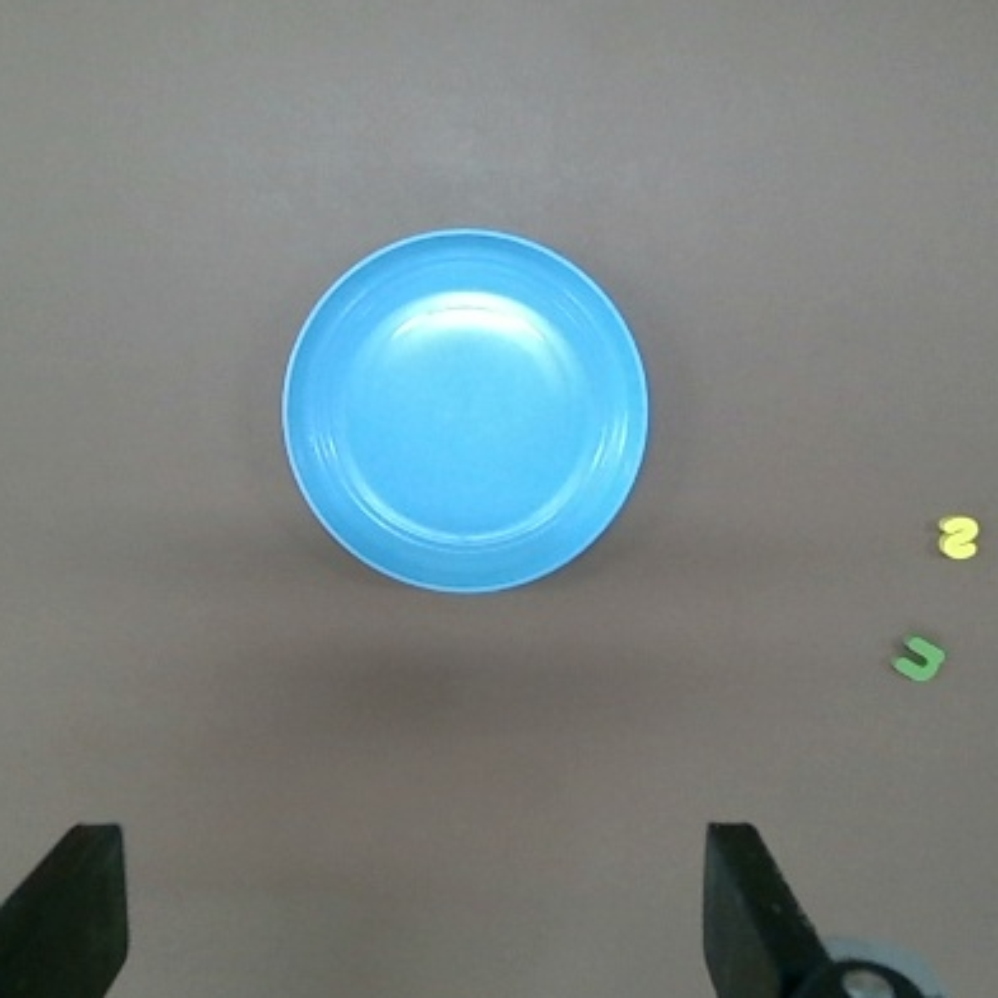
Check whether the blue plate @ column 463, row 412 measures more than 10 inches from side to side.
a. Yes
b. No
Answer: b.
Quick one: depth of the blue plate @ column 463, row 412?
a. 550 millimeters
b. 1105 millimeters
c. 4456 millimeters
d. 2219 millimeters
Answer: a.
